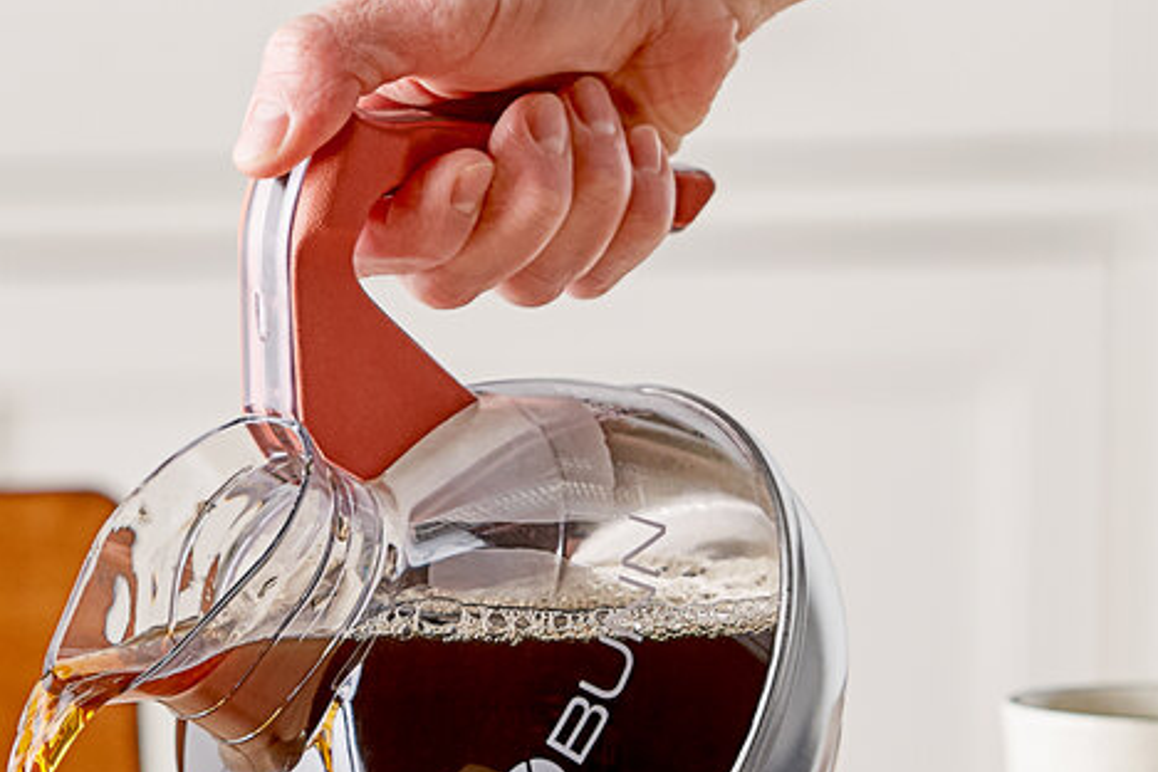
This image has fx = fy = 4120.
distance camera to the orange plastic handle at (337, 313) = 92 cm
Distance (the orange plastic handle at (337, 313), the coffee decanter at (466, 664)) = 9 cm
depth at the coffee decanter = 88 cm
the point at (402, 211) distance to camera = 97 cm
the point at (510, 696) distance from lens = 88 cm
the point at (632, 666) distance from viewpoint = 89 cm
